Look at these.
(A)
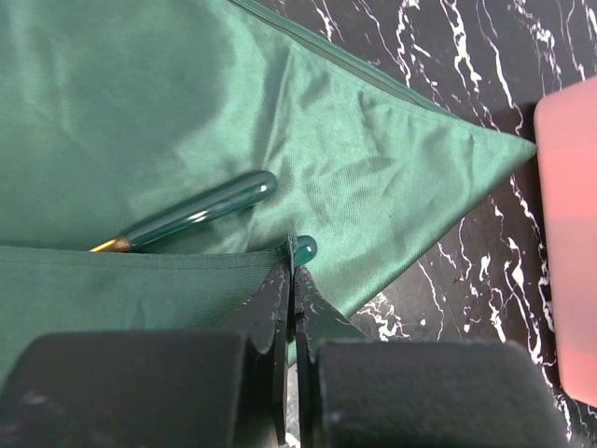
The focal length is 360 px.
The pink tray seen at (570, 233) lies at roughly thirty-two centimetres from the camera.
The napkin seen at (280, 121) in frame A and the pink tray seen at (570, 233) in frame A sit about twenty-eight centimetres from each other.
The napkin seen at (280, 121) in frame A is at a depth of twenty-one centimetres.
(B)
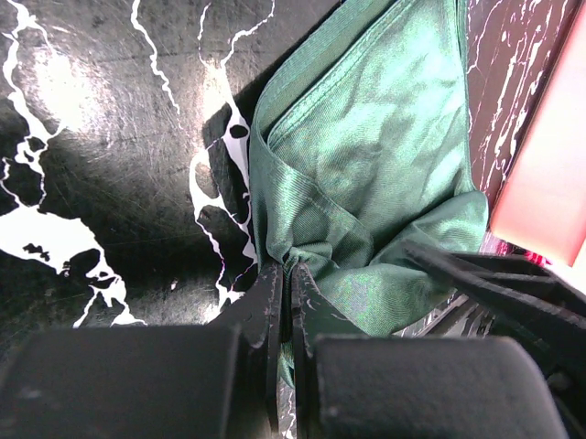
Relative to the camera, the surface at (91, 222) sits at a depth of ten centimetres.
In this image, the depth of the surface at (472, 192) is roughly twenty-seven centimetres.
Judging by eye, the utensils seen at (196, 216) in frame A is eighteen centimetres from the camera.
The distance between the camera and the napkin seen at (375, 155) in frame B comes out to eighteen centimetres.
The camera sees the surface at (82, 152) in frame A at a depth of sixteen centimetres.
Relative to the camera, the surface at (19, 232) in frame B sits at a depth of nine centimetres.
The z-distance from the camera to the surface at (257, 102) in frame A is twenty-one centimetres.
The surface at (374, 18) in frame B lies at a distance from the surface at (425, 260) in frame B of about twelve centimetres.
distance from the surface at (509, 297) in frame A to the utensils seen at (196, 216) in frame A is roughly twenty-eight centimetres
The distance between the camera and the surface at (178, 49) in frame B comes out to ten centimetres.
